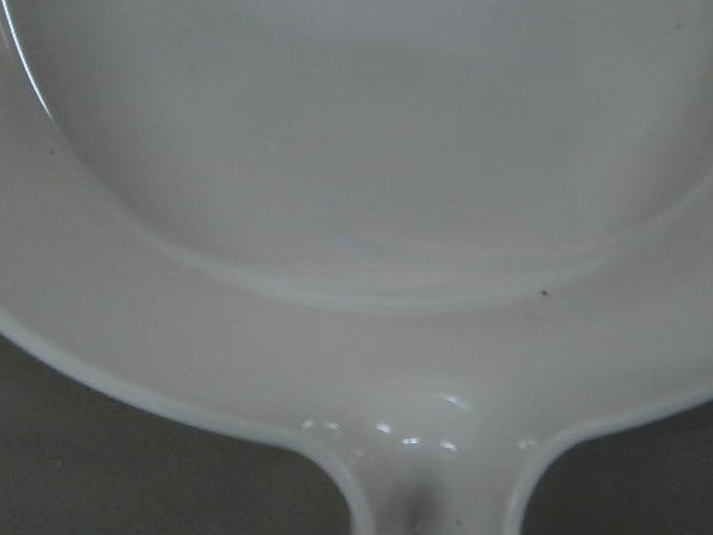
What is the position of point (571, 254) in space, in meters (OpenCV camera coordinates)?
(0.059, -0.004, 0.179)

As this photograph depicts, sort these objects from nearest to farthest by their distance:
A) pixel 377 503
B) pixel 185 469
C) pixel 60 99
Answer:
pixel 377 503 < pixel 60 99 < pixel 185 469

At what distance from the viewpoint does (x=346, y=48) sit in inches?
6.52

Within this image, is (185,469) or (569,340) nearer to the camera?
(569,340)

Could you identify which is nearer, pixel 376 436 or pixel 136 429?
pixel 376 436

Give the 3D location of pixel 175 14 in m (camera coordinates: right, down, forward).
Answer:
(-0.042, -0.059, 0.153)

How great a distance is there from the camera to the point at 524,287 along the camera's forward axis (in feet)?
0.566

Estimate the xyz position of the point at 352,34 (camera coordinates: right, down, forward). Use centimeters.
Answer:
(-0.1, -5.9, 16.5)

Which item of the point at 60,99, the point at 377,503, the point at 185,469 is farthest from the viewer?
the point at 185,469

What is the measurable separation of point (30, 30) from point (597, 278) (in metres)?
0.154

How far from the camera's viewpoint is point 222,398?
0.138 m

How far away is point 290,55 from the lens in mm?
157

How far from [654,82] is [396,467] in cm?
12.1

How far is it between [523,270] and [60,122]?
0.123 metres

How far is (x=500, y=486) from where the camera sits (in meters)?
0.143

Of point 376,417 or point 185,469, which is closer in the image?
point 376,417

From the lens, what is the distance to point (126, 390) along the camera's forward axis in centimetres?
13.0

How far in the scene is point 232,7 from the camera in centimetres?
15.4

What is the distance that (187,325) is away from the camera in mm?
149

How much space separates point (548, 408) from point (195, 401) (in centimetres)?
7.6

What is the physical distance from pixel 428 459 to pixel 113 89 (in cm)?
11.3

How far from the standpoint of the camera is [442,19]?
166 mm

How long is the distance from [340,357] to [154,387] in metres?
0.042
